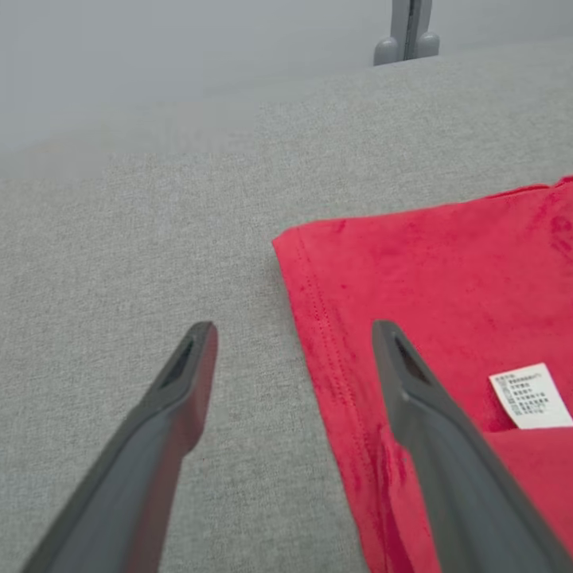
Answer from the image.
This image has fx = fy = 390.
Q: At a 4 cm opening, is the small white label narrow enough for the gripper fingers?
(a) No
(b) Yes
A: b
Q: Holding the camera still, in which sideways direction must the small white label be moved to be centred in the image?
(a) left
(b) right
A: a
